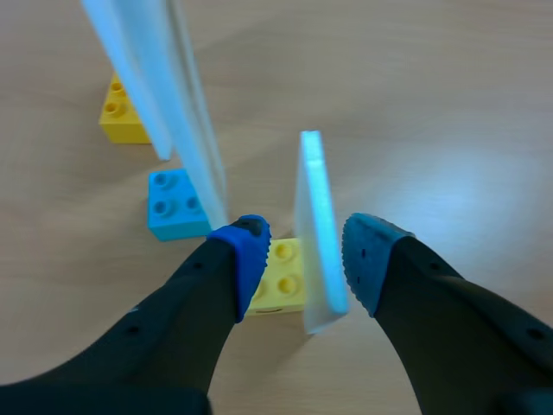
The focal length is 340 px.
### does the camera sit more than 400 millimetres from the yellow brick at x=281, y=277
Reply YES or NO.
NO

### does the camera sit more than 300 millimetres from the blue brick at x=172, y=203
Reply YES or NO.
NO

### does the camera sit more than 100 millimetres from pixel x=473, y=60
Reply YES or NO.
YES

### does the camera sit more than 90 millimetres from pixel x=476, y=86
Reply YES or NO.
YES

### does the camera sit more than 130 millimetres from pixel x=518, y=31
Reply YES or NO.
YES

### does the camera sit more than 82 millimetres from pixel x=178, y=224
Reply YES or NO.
YES

